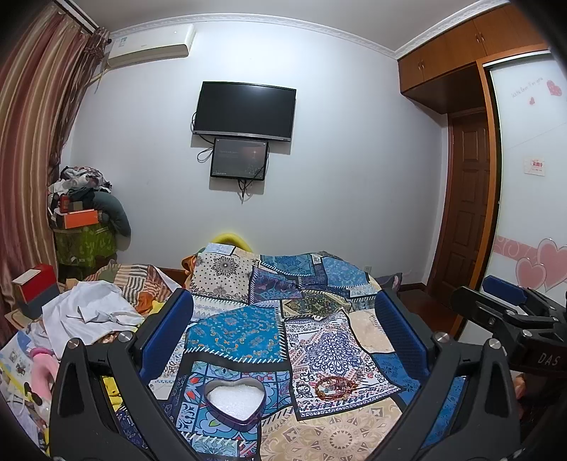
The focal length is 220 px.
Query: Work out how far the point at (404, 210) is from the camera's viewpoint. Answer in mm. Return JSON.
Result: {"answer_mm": 1881}
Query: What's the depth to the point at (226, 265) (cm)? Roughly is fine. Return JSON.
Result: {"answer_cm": 80}
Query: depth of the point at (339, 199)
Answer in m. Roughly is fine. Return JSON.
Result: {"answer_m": 1.75}
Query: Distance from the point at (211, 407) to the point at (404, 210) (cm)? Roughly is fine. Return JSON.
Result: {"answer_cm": 213}
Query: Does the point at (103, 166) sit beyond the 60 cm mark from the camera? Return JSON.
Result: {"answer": true}
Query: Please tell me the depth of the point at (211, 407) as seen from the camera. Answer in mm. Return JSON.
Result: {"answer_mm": 229}
